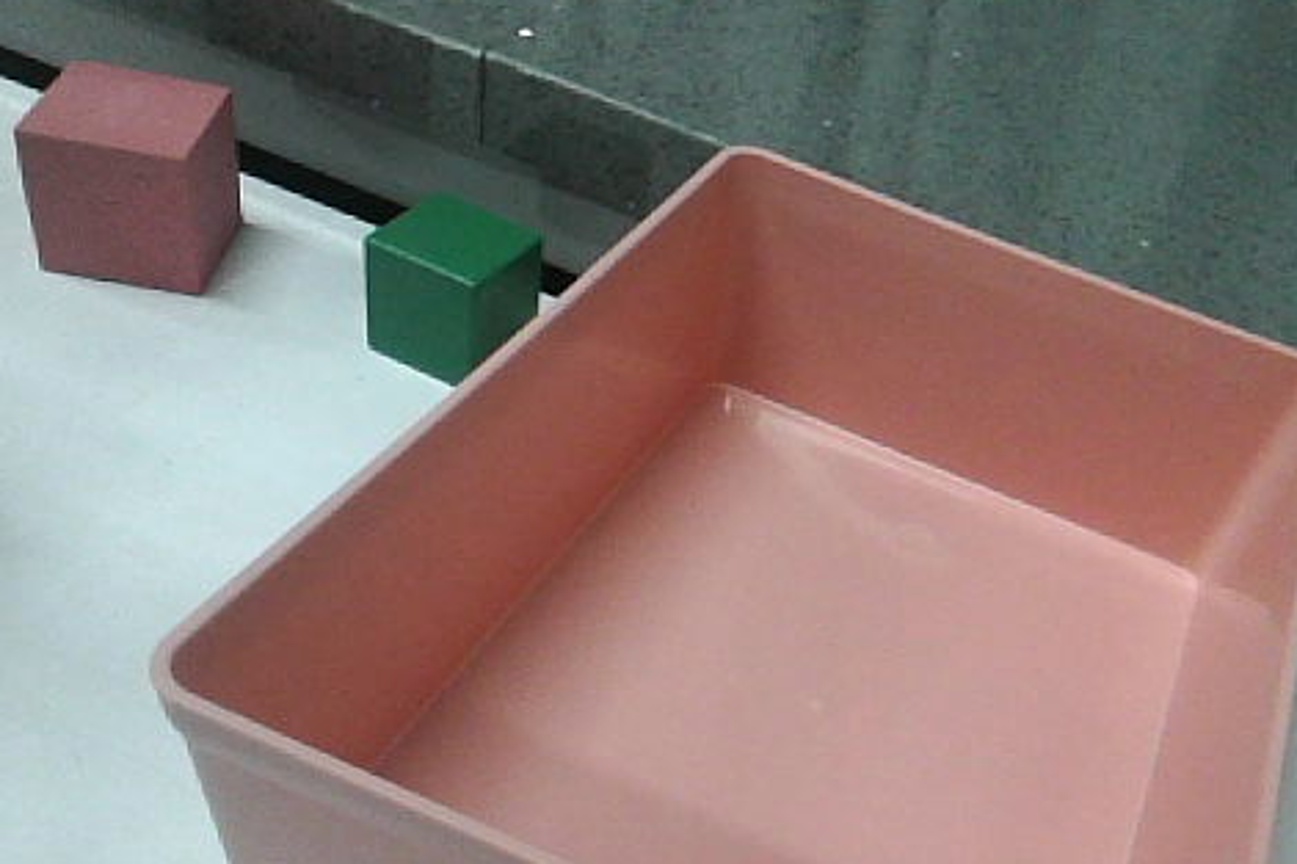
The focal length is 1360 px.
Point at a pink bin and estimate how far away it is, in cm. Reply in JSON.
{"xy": [876, 542], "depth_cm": 51.9}
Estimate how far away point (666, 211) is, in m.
0.46
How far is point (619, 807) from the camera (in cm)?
40.6
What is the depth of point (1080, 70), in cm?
66.4
